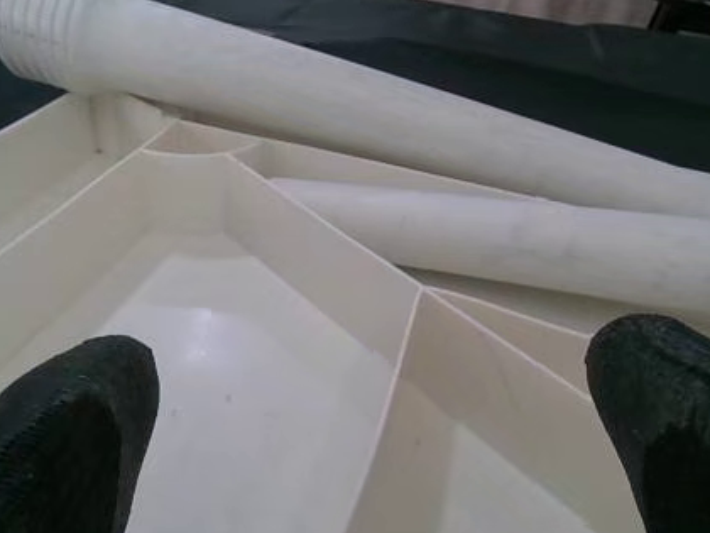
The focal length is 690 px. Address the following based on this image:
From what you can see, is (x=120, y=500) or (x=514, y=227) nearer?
(x=120, y=500)

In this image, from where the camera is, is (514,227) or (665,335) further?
(514,227)

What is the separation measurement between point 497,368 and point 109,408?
135mm

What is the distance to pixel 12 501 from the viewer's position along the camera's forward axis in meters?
0.061

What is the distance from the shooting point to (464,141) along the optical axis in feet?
0.895

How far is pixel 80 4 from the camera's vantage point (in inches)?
10.82

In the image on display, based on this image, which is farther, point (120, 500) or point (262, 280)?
point (262, 280)

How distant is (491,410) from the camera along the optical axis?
197mm

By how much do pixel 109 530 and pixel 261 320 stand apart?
15.2 cm

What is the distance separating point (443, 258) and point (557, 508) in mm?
95

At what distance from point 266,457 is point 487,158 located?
0.150 metres

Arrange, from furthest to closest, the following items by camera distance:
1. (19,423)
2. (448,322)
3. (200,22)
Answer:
(200,22) > (448,322) > (19,423)

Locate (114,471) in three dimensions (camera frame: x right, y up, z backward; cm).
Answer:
(-2.9, -2.5, -8.1)

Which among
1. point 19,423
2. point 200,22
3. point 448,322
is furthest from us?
point 200,22

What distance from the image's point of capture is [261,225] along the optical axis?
25.6cm

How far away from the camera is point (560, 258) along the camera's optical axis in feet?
0.788

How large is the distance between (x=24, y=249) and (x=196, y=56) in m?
0.114

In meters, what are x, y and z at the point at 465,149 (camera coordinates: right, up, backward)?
(0.043, 0.046, -0.272)

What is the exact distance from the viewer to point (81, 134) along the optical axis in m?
0.296

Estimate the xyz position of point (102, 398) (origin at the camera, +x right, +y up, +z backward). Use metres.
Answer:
(-0.030, -0.016, -0.078)

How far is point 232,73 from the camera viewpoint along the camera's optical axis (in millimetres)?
280

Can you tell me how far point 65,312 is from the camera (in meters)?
0.222

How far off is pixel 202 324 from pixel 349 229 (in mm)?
64
